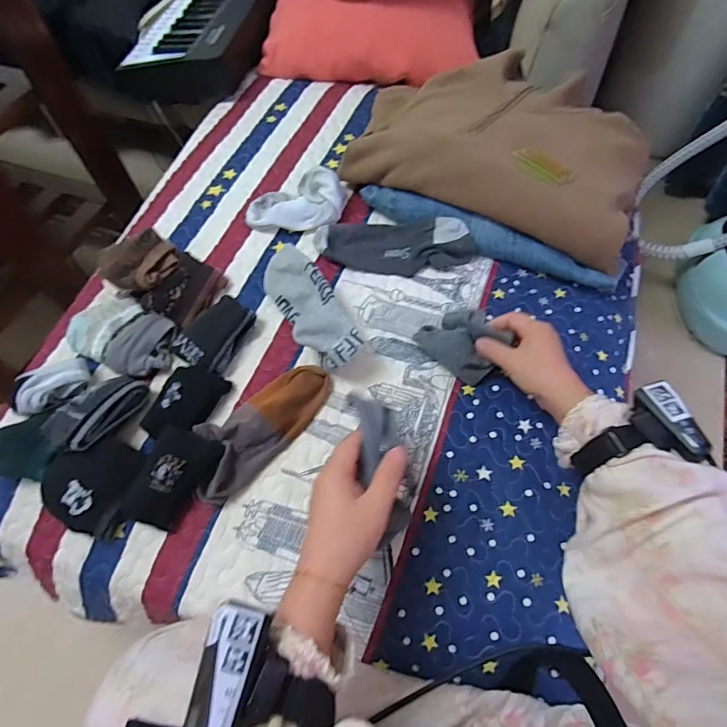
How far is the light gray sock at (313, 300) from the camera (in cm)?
54.3
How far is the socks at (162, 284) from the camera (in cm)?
55.4
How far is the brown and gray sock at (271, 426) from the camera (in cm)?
49.1
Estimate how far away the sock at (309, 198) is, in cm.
63.4
